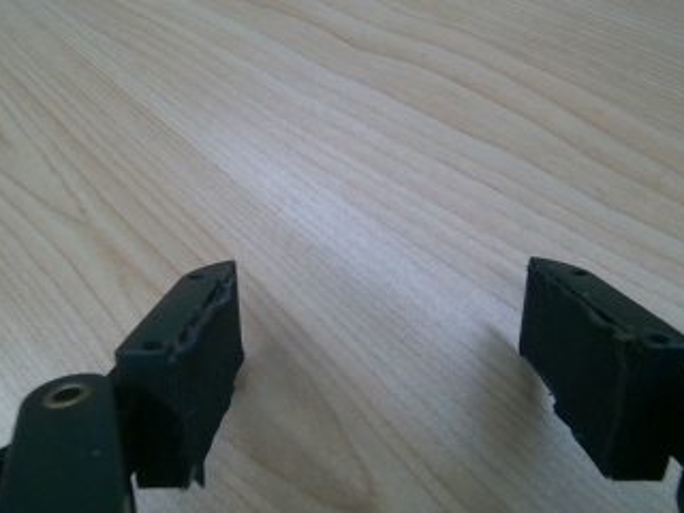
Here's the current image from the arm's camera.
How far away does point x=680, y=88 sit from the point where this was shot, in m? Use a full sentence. The distance from the camera to point x=680, y=88 is 0.15 m.
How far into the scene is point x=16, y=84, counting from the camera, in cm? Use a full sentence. Point x=16, y=84 is at a depth of 16 cm.
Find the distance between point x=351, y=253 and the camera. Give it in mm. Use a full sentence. In this image, the depth of point x=351, y=253 is roughly 122 mm.
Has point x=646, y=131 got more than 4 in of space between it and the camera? Yes.
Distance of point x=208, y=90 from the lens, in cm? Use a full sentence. Point x=208, y=90 sits 16 cm from the camera.
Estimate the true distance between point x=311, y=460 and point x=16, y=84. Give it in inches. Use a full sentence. From point x=311, y=460 to point x=16, y=84 it is 6 in.
